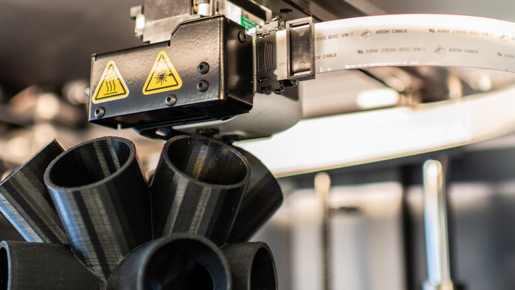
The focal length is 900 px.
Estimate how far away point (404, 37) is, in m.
0.362
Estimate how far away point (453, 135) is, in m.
0.548
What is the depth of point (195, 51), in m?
0.364
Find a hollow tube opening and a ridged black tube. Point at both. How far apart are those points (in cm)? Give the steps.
Hollow tube opening: at (90, 162), depth ~ 36.9 cm
Ridged black tube: at (101, 201), depth ~ 34.4 cm
Gap in the image plane ~ 1.7 cm
Depth gap = 36.9 - 34.4 = 2.5 cm
Distance = sqrt(gap in the image plane**2 + depth gap**2) = sqrt(1.7**2 + 2.5**2) = 3.0 cm
